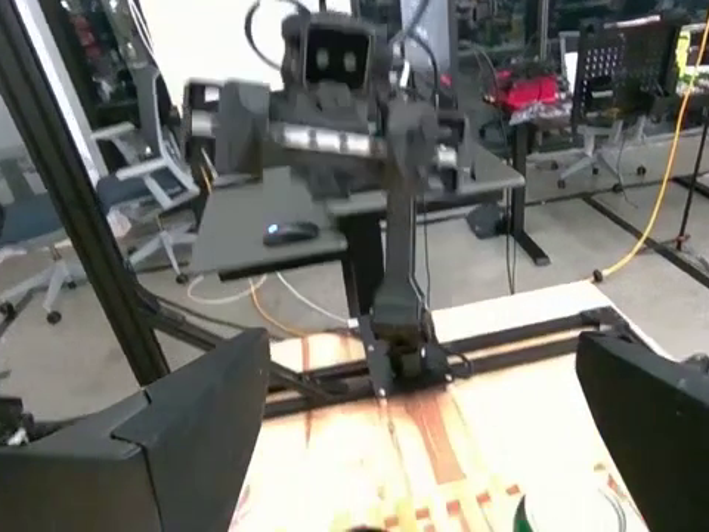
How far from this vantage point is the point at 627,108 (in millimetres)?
2102

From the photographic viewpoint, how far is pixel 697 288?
214.4cm

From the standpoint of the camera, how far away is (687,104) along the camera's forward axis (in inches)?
86.01

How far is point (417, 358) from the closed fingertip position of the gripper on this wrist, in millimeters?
642

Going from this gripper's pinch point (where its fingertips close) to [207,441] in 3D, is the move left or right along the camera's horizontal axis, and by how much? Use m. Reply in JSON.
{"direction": "left", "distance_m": 0.042}

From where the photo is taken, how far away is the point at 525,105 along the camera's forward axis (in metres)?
2.398

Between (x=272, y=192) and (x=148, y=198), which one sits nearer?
(x=272, y=192)

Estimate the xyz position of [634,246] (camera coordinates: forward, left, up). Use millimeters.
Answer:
(2541, -1558, 110)

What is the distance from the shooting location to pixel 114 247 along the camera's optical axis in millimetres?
590

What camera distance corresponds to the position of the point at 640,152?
3342mm

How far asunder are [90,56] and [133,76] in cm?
38.8

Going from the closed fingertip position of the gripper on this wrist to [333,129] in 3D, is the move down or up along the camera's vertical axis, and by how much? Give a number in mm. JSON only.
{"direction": "up", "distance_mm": 106}

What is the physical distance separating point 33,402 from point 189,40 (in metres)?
2.016

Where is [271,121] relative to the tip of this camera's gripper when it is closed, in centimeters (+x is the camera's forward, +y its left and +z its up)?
(19.2, 7.0, 10.7)

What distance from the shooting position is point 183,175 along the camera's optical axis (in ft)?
8.807

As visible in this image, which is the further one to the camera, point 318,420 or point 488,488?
point 318,420

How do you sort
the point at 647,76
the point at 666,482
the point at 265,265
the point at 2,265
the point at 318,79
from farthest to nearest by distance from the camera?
the point at 2,265 > the point at 647,76 > the point at 265,265 > the point at 318,79 > the point at 666,482

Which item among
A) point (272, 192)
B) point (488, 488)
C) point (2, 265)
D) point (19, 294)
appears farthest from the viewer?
point (2, 265)

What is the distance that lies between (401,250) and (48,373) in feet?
7.369

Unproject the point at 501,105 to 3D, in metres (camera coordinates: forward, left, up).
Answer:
(2.528, -0.797, 0.866)

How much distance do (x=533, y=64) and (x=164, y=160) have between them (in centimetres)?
206.2

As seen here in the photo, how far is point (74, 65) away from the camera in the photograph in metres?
2.983

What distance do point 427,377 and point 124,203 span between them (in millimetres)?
2410

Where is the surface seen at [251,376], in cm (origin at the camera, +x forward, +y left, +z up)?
(9.3, 1.9, -2.1)

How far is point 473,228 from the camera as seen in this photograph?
2951 millimetres

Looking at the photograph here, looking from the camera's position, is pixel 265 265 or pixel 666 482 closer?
pixel 666 482

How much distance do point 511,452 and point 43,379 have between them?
231.8 centimetres
